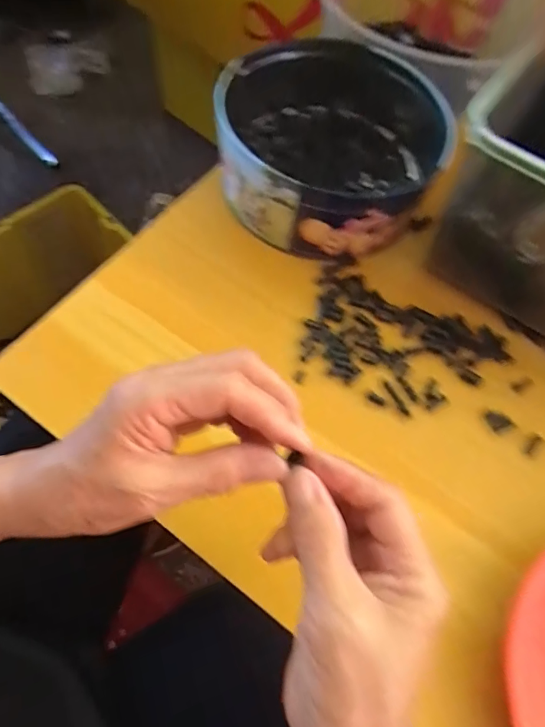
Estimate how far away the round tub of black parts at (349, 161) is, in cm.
38.6
